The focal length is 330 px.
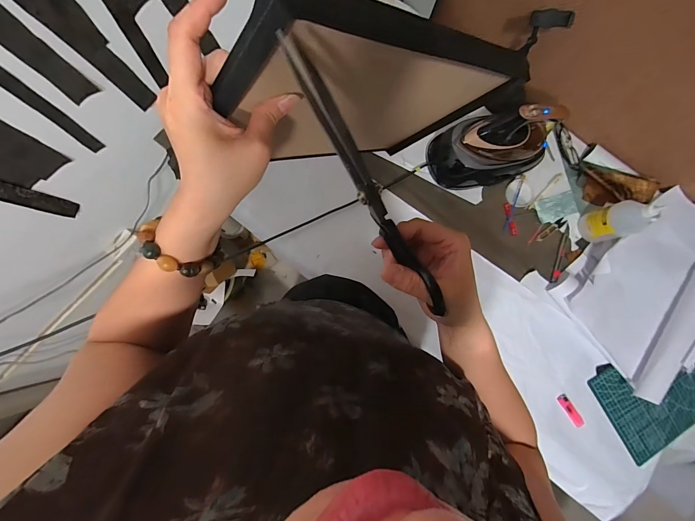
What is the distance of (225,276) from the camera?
1170 mm

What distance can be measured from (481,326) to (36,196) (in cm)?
88.4

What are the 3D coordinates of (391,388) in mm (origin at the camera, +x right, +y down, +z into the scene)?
(36, 104, 271)

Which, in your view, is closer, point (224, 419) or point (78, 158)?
point (224, 419)

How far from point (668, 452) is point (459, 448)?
135.0 centimetres

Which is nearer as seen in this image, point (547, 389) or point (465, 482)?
point (465, 482)

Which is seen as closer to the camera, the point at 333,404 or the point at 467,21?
the point at 333,404

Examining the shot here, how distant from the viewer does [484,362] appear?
1.143 feet

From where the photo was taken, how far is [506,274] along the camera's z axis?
0.805 m

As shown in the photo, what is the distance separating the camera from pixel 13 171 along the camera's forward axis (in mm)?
634

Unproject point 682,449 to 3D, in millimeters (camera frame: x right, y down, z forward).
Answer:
(1065, 599, 1035)

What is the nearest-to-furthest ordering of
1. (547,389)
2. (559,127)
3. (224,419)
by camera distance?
(224,419) → (547,389) → (559,127)

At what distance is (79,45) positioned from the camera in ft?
1.839

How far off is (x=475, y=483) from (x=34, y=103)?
0.833 m

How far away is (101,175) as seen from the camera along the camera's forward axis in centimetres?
79.3

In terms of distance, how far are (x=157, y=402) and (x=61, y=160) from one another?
0.713 meters

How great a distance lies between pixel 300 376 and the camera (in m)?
0.255

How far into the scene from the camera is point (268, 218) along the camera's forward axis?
791mm

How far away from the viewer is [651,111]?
788 mm

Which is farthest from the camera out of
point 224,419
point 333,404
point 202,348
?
point 202,348

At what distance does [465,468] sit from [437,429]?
30 millimetres

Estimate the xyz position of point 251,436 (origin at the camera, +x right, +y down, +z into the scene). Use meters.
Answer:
(-0.058, 0.107, 0.206)

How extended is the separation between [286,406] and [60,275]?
40.75 inches
